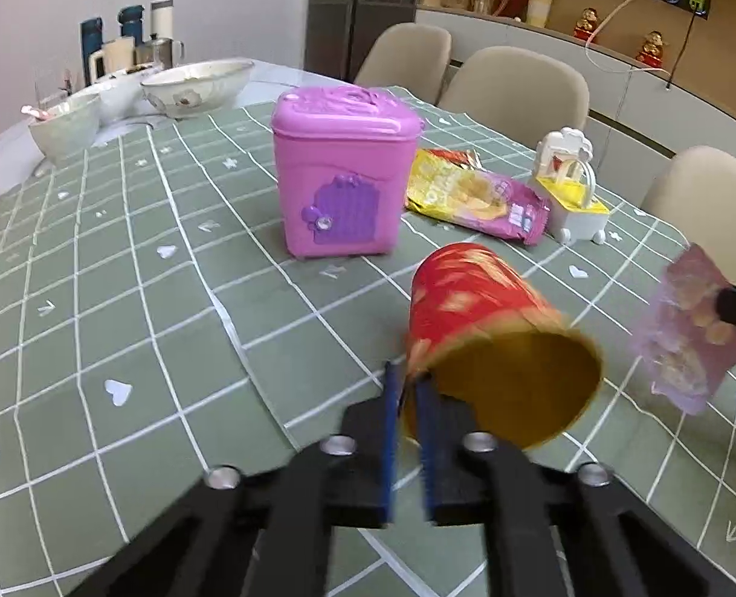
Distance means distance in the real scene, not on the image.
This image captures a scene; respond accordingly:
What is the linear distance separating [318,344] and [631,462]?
0.170 metres

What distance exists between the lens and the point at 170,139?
0.366 meters

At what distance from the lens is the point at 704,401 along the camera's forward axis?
0.135 m

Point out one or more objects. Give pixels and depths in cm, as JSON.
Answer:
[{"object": "green checked tablecloth", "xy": [104, 273], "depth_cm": 20.3}, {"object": "pink toy bin", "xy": [343, 182], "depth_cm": 18.8}]

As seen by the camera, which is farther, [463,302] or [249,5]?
[249,5]

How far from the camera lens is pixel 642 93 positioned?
657 mm

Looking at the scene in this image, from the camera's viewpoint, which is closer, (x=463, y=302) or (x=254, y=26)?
(x=463, y=302)

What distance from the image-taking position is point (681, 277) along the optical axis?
0.470 ft

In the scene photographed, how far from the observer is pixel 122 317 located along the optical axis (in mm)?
180

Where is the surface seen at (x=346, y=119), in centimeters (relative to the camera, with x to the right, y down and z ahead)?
(-1.2, -8.8, 16.8)

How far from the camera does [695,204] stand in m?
0.321

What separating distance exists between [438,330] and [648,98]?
1027mm

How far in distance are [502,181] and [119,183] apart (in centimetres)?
35.3

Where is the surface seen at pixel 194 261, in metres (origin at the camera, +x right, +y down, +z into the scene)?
(-0.111, -0.022, 0.217)

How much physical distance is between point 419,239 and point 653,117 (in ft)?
3.014

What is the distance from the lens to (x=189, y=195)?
275mm

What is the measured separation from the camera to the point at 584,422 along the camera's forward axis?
0.154m

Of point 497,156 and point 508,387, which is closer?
point 508,387
